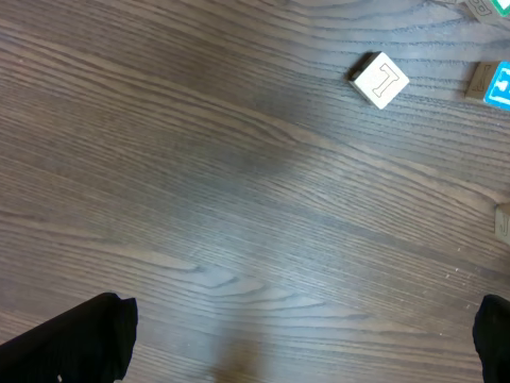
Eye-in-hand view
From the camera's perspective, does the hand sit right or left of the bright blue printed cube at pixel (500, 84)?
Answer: Left
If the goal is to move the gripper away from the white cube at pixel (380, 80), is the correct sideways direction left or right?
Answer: Left
